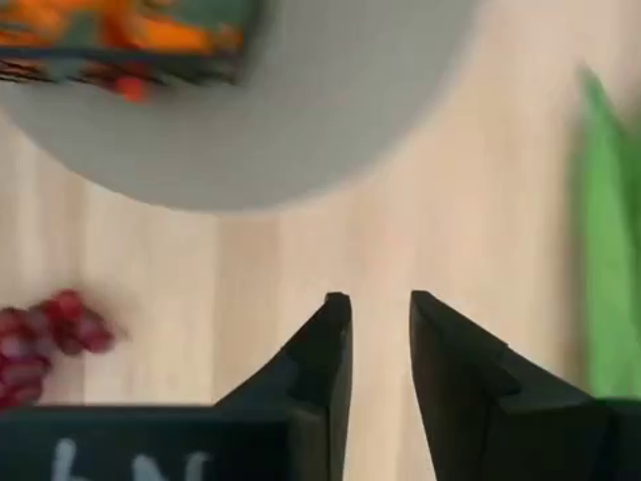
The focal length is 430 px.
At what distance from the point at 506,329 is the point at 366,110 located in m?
0.186

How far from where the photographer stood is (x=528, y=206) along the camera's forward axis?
1.007 ft

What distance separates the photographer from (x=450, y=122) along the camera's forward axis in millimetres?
303

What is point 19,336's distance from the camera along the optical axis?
26.8 centimetres

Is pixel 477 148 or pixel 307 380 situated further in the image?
pixel 477 148

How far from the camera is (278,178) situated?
0.303 metres

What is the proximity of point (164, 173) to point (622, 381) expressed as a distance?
33.4 cm

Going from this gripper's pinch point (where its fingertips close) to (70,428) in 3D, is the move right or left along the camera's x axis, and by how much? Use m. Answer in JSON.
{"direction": "left", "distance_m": 0.032}

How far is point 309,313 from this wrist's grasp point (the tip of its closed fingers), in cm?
20.5

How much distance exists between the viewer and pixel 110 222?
12.05 inches

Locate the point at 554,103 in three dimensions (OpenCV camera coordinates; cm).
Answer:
(16.7, -9.7, 30.3)

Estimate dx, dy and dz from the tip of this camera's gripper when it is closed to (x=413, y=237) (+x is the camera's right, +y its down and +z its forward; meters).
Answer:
(0.054, -0.021, 0.199)

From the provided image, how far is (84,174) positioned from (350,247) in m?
0.193

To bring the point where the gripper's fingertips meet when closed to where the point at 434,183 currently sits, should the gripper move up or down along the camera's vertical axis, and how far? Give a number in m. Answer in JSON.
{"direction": "up", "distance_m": 0.059}

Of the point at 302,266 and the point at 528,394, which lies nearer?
the point at 528,394

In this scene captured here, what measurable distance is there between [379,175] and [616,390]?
0.687 ft

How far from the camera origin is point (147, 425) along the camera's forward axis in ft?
0.112

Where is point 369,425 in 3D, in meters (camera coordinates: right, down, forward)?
(0.036, 0.135, 0.314)

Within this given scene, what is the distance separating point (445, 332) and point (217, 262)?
24.8 centimetres

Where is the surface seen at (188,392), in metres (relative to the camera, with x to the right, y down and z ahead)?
(-0.095, 0.109, 0.312)

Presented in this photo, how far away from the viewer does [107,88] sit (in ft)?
0.974

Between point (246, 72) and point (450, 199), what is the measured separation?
168 millimetres

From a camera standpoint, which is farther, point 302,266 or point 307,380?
point 302,266

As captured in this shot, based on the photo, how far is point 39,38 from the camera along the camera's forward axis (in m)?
0.248

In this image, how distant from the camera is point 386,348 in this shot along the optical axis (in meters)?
0.312
